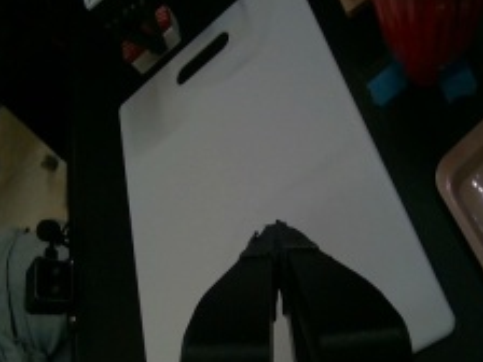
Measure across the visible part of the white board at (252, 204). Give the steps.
True span ≈ 27.1 cm
Edges: (136, 258), (374, 148)
Span in pixels = √((374 − 136)² + (258 − 148)²) = 262 px
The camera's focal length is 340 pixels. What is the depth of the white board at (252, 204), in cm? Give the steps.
Distance from the camera = focal length × true span / span in pixels = 340 × 27.1 / 262 = 35.2 cm
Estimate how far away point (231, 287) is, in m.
0.093
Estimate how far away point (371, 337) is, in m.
0.073
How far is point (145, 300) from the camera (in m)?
0.363
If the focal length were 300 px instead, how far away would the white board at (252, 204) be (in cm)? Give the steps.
Distance from the camera = focal length × true span / span in pixels = 300 × 27.1 / 262 = 31.0 cm
